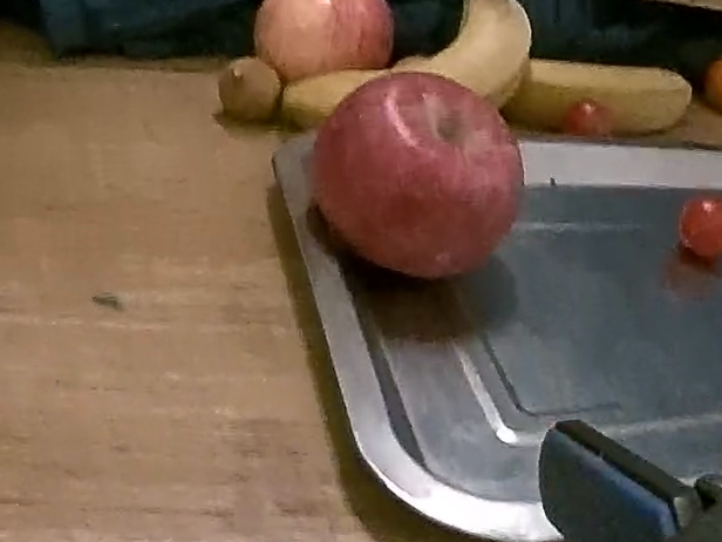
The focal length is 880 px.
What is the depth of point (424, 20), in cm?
43.3
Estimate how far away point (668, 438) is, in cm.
21.7
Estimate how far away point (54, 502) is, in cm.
18.3
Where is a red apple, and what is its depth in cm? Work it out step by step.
Location: (419, 178)
Edge pixels: (314, 148), (519, 200)
Size in the image = sqrt((519 - 314)**2 + (200 - 148)**2) = 211 px
Physical size ~ 6.4 cm
Depth = focal length * physical size / size in the image = 880 * 6.4 / 211 = 26.7 cm
